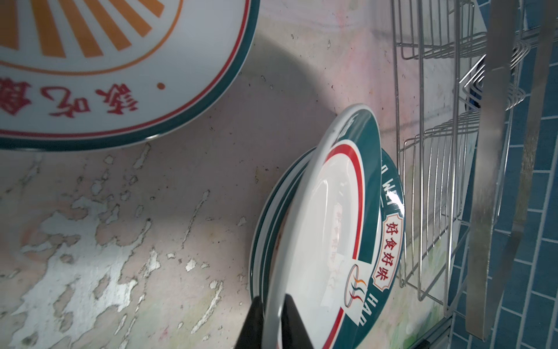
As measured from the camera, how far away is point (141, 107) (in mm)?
89

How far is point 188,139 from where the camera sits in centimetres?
13.4

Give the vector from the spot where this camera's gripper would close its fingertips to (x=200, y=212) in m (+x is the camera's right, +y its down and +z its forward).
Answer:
(-0.051, -0.036, 0.051)

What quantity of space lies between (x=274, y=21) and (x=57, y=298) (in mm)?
226

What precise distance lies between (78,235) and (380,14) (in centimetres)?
34.8

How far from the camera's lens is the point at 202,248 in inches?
5.84

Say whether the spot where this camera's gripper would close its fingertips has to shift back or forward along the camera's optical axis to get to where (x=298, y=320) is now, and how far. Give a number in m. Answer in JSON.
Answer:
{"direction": "back", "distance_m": 0.018}

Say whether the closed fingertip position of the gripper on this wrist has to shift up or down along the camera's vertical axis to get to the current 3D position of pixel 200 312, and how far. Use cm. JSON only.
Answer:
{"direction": "down", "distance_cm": 3.8}

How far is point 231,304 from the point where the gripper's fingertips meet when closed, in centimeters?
9.0

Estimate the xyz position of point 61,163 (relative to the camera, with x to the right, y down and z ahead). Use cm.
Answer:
(-11.0, -1.4, 10.2)

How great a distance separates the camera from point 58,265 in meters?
0.11

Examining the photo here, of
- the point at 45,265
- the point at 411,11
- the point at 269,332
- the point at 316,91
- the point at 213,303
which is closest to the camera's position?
the point at 269,332

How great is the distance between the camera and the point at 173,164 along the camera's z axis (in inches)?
5.16

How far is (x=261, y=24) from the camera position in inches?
6.06

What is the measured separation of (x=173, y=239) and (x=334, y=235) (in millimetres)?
132

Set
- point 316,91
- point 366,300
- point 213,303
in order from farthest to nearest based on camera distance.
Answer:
point 366,300 → point 316,91 → point 213,303

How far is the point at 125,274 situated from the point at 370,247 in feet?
0.75

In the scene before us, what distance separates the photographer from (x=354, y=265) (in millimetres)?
207

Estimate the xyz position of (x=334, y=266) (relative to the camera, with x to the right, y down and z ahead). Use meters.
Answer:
(0.059, 0.067, 0.184)

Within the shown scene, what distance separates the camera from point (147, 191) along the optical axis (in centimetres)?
12.5

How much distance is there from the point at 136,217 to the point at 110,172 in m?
0.03

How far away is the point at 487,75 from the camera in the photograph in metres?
0.15

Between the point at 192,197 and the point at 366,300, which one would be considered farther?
the point at 366,300

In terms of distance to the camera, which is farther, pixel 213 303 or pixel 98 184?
pixel 213 303

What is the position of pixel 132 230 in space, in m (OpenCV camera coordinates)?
(-0.087, 0.023, 0.123)
